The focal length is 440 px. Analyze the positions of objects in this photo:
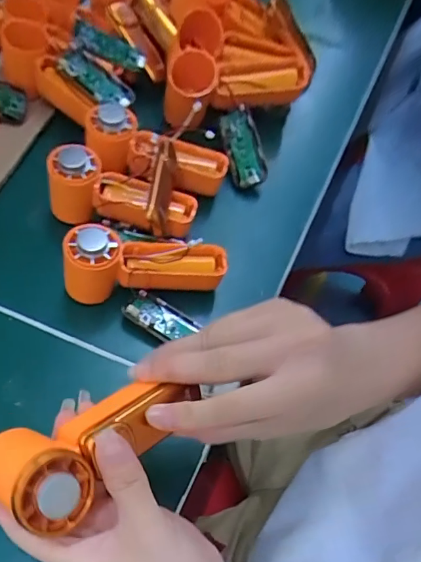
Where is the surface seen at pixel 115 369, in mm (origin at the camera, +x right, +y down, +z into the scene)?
(-76, 70, 347)

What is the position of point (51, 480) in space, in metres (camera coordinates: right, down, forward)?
(-0.069, 0.087, 0.172)

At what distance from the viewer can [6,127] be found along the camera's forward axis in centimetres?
48.1

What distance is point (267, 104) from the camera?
1.800 feet

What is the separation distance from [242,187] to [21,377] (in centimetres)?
27.3

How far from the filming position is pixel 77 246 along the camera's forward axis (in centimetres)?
35.2

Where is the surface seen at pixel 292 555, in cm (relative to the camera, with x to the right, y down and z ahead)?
(5.9, 18.4, 27.9)

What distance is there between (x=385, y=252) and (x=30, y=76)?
0.597 metres

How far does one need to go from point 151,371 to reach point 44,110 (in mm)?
361

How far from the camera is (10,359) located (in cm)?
33.0

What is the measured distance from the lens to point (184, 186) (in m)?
0.453

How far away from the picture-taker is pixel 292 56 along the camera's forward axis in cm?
55.6

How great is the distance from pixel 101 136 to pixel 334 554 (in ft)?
1.240

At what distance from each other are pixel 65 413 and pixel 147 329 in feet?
0.460

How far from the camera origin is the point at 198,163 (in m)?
0.481

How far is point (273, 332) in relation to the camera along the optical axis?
0.797ft

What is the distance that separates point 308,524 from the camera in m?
0.303
